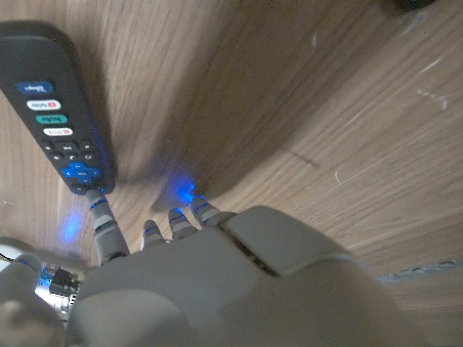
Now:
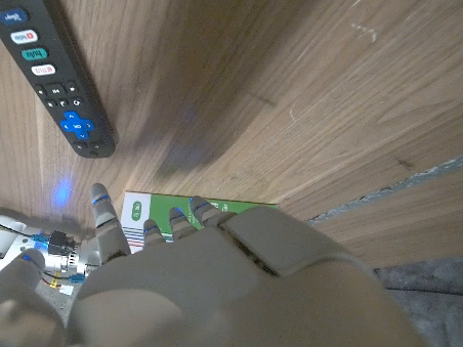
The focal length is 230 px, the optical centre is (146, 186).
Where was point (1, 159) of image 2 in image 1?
[20, 194]
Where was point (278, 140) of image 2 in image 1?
[318, 201]
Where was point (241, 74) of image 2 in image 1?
[282, 132]
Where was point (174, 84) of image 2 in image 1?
[207, 138]
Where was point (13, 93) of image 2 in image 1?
hidden
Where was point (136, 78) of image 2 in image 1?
[167, 129]
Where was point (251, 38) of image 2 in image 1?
[297, 98]
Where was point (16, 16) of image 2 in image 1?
moved
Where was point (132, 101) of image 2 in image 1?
[160, 151]
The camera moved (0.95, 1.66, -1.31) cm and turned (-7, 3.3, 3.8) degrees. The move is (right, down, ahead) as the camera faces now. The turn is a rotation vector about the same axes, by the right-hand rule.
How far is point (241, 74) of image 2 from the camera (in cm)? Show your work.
In image 1: (282, 132)
Lens distortion: small, but non-square pixels can throw off triangulation
Depth by eye ≈ 15.6 cm
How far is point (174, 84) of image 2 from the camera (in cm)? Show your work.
In image 1: (207, 138)
Lens distortion: small, but non-square pixels can throw off triangulation
Depth by eye ≈ 16.8 cm
